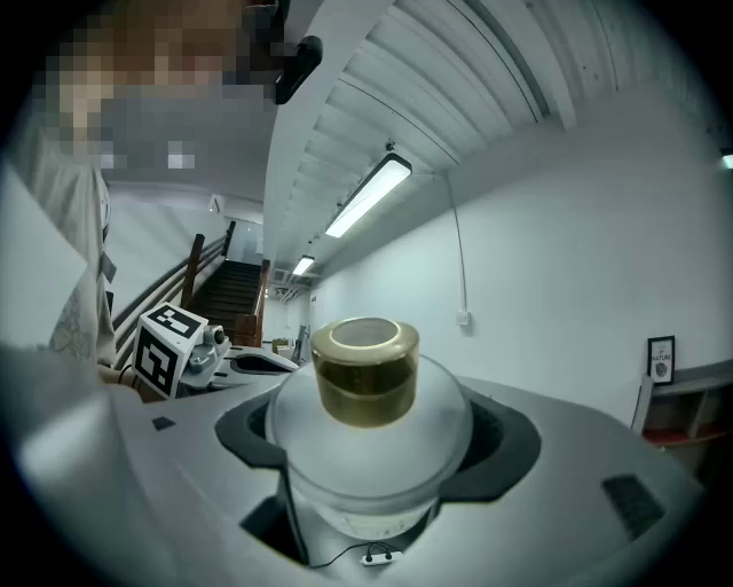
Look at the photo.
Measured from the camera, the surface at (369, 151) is 116.2 centimetres away.
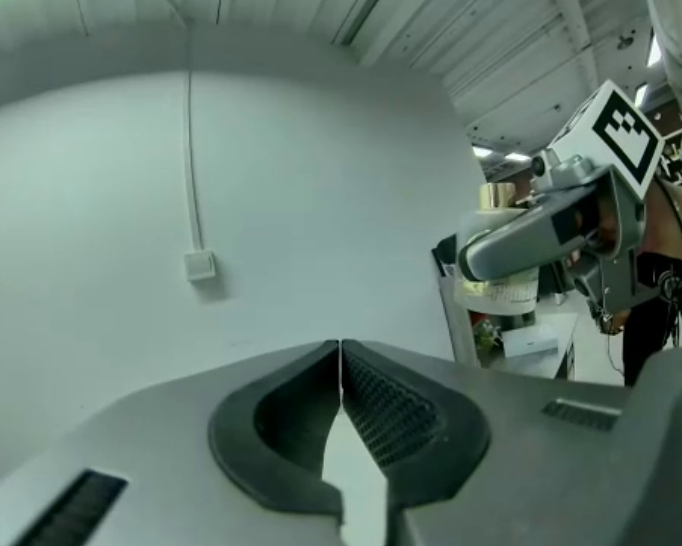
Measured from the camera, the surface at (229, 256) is 69.9 centimetres away.
